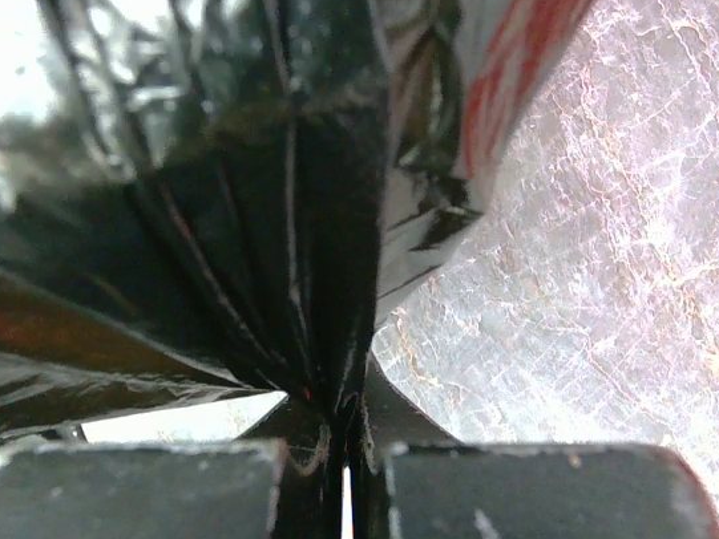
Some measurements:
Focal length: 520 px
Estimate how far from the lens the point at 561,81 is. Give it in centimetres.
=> 28.0 centimetres
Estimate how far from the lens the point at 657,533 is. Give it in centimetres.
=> 3.0 centimetres
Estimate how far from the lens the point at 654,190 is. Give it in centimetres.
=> 29.2 centimetres
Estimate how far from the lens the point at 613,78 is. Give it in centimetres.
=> 28.2 centimetres
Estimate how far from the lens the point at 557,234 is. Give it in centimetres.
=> 29.1 centimetres
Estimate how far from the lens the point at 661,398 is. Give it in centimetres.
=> 31.0 centimetres
